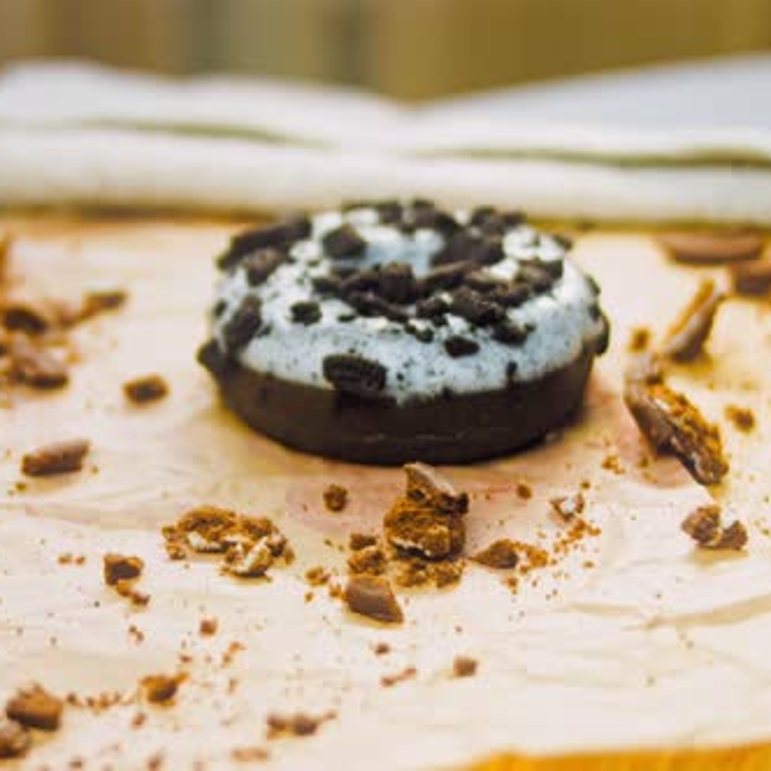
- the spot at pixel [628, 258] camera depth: 543 mm
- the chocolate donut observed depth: 440 mm
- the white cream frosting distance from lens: 440 mm
